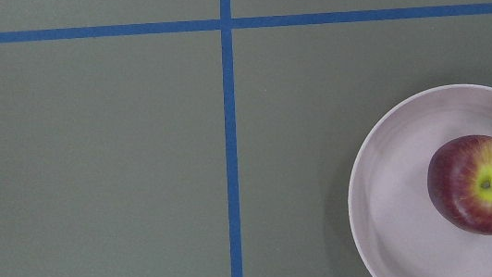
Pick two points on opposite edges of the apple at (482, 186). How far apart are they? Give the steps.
Actual size ≈ 7.2 cm
Edges: (482, 135), (482, 233)
Size in the image = 233 − 135 = 98 px
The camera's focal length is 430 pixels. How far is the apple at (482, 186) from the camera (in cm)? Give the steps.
Depth = focal length × actual size / size in the image = 430 × 7.2 / 98 = 31.6 cm
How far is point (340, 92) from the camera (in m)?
0.398
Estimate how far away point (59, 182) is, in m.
0.391
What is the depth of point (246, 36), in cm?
40.4
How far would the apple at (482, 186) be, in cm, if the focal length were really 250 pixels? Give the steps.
Depth = focal length × actual size / size in the image = 250 × 7.2 / 98 = 18.4 cm
